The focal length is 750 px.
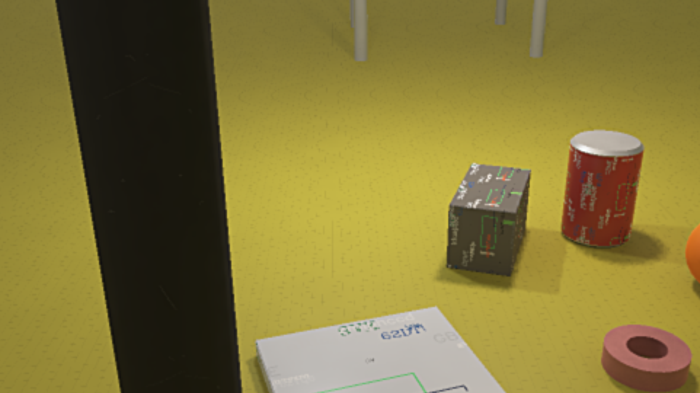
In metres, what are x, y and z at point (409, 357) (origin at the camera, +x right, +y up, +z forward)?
(0.048, -0.129, 0.599)

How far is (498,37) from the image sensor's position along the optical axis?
1.828 m

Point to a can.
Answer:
[601,188]

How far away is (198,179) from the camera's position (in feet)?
0.781

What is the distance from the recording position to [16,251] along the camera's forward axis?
818 millimetres

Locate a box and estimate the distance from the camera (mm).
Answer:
(488, 219), 730 mm

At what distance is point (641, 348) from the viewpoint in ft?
2.028

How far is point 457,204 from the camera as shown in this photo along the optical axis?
0.738 metres

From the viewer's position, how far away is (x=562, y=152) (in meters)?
1.076

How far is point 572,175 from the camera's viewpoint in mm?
790

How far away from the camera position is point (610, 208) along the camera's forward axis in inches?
30.58
